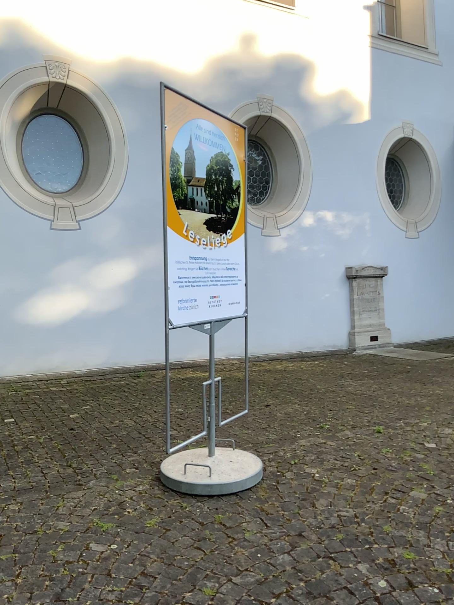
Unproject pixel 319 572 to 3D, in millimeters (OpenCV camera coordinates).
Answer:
(390, 1156, 2105)

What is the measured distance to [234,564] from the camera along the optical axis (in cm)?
216

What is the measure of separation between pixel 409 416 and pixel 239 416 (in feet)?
4.97

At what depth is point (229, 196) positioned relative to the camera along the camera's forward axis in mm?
3311

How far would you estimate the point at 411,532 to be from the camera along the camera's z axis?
7.93 feet

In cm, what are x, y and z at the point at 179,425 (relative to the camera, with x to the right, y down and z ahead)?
(-41, 115, 448)

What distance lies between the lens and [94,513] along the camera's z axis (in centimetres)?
261

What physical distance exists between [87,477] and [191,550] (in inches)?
42.5

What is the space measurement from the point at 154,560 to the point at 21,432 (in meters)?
2.33

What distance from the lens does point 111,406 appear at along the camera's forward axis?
4992mm

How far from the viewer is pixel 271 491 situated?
9.48ft

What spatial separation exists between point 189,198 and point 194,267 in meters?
0.40

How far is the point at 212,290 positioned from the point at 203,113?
1063 mm

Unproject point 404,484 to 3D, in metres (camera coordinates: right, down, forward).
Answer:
(1.05, 1.11, 2.97)

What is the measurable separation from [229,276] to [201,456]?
3.84 ft

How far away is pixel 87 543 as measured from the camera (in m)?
2.31

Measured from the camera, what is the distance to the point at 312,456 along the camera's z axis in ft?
11.3

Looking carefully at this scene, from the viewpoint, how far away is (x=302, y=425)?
421 centimetres
